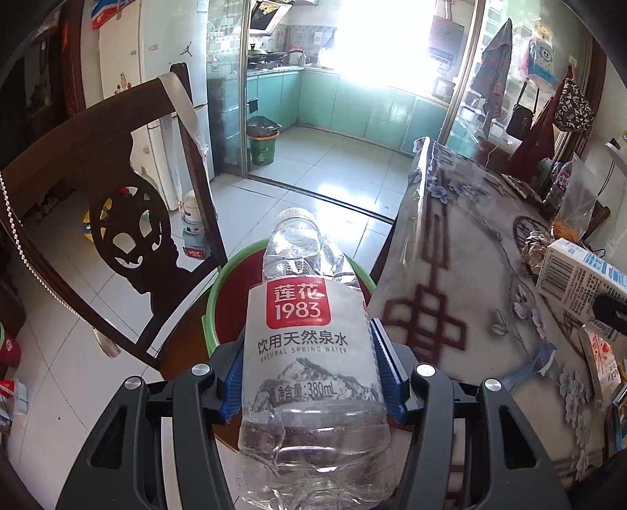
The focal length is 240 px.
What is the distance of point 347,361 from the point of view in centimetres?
7.4

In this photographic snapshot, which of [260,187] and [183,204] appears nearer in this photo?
[183,204]

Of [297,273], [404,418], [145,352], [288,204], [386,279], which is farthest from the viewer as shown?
[288,204]

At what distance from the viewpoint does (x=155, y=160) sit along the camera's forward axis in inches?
42.06

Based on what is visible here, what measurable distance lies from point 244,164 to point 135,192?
4.817 feet

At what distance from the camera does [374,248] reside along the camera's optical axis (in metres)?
1.36

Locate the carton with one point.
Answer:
[576, 278]

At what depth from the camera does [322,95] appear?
2.20m

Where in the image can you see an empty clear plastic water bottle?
[309, 337]

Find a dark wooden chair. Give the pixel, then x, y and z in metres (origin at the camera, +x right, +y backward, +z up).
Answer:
(117,204), at (-0.333, -0.298, 0.101)

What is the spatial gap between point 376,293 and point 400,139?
2565 mm

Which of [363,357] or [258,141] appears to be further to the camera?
[258,141]

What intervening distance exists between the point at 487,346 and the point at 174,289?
577 mm

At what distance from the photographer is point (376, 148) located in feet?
7.73

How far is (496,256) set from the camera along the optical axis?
1.046 feet

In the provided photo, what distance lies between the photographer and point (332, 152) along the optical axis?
2127 mm

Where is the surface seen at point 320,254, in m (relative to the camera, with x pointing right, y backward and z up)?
(0.003, -0.117, 0.005)

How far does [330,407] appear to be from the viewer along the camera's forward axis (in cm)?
6.2

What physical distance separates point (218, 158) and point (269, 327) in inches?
75.75

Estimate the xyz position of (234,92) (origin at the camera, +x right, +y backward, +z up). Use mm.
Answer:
(-527, -1229, 1132)
